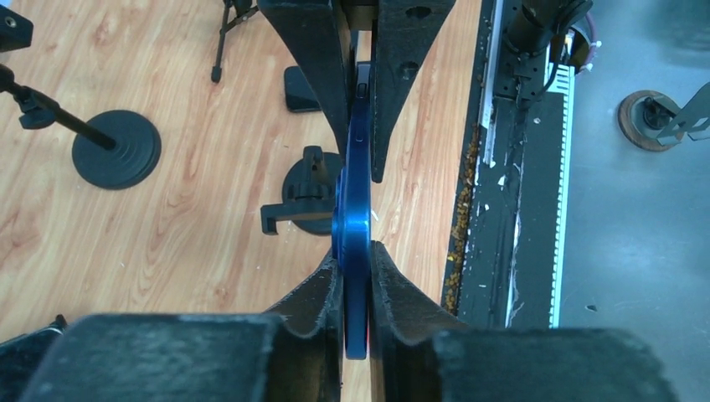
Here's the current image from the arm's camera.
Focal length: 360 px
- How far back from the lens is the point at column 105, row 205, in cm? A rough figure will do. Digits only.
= 48
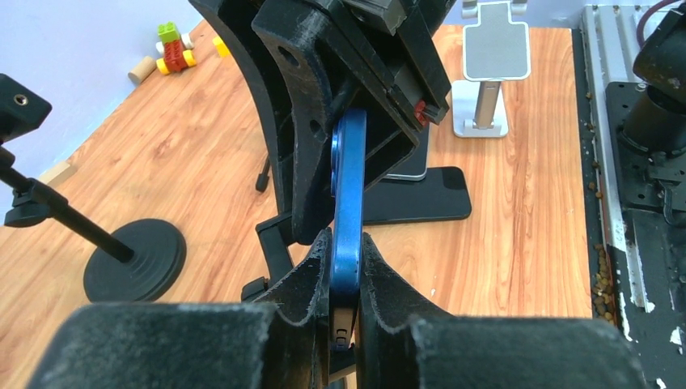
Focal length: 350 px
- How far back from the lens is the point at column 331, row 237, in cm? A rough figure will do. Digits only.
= 13
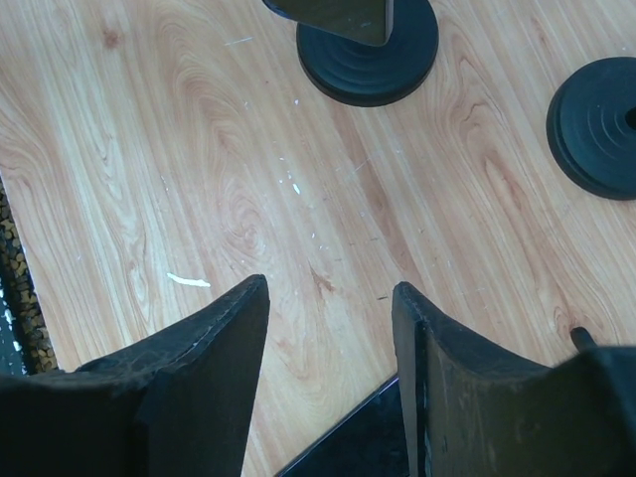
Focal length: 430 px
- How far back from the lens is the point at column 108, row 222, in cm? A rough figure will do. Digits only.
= 34
